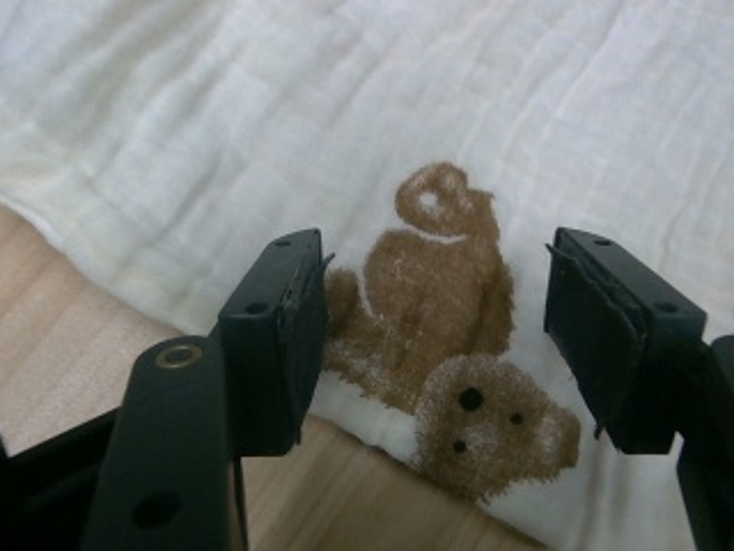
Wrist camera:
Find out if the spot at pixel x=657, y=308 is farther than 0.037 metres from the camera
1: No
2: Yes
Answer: 2: Yes
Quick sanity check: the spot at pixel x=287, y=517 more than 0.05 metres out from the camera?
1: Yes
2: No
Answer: 1: Yes
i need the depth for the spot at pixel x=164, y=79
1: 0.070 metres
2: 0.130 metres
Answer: 2: 0.130 metres
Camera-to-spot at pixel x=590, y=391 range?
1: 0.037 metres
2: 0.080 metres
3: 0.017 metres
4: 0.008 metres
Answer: 2: 0.080 metres
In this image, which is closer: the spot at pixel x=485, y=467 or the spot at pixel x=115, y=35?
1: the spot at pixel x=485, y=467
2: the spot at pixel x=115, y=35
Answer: 1: the spot at pixel x=485, y=467
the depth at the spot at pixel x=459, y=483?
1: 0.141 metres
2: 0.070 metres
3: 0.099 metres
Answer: 3: 0.099 metres
